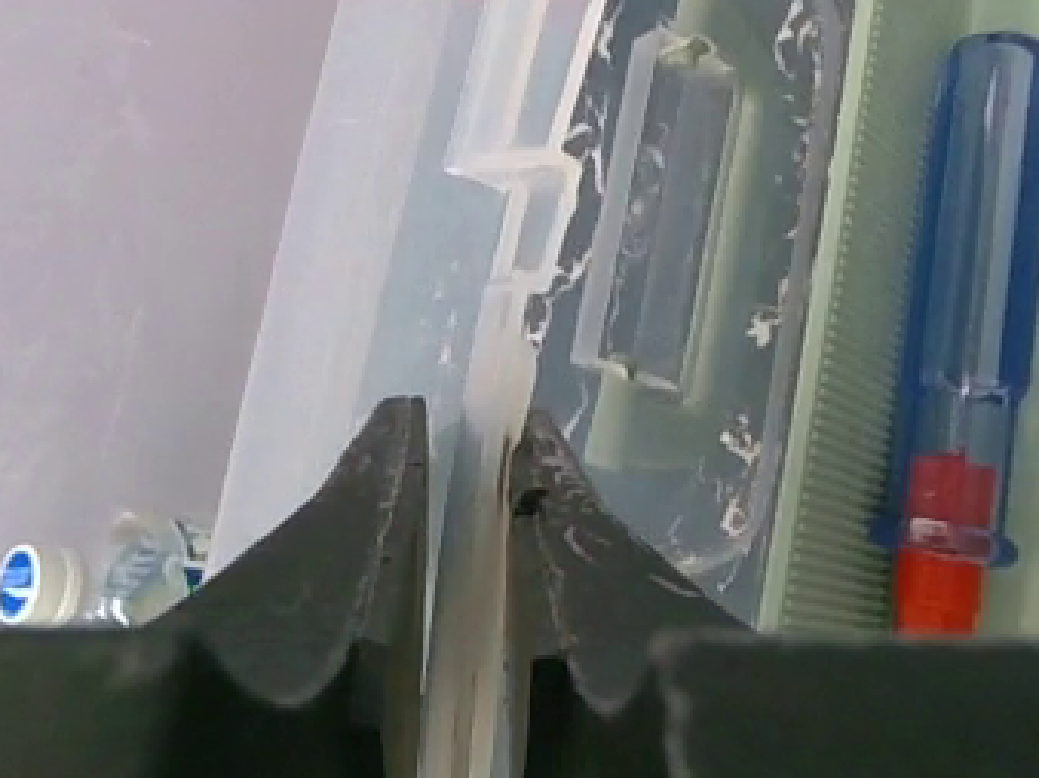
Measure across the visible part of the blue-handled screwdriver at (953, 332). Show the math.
True size ≈ 2.9 cm
Endpoints: (904, 328), (1032, 341)
Apparent size = √((1032 − 904)² + (341 − 328)²) = 129 px
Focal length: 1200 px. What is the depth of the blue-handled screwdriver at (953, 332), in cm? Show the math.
Distance from the camera = focal length × true size ÷ apparent size = 1200 × 2.9 ÷ 129 = 27.0 cm
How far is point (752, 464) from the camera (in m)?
0.268
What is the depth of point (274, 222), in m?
0.655
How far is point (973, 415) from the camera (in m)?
0.274
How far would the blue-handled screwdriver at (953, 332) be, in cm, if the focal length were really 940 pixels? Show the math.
Distance from the camera = focal length × true size ÷ apparent size = 940 × 2.9 ÷ 129 = 21.1 cm
